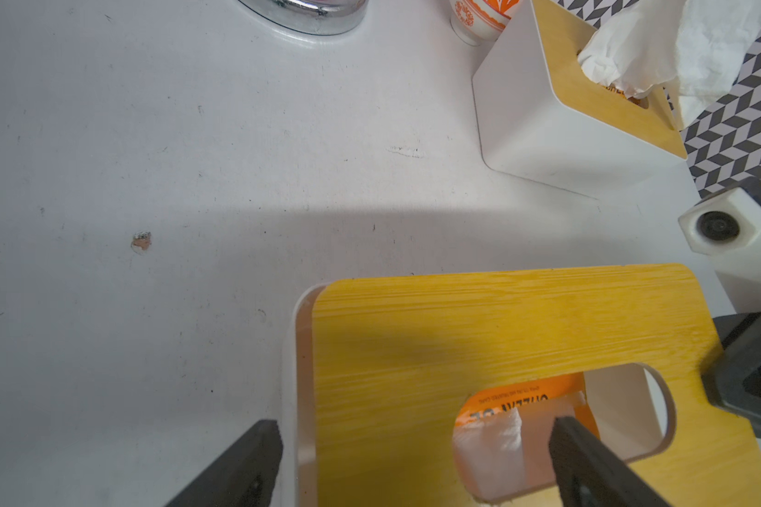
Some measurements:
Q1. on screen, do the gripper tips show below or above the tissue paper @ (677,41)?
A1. below

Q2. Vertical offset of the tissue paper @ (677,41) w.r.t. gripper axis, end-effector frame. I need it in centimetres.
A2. up 11.8

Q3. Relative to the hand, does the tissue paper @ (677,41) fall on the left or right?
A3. right

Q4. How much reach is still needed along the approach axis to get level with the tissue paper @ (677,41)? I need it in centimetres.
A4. 23.1

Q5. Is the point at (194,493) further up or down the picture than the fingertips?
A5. down

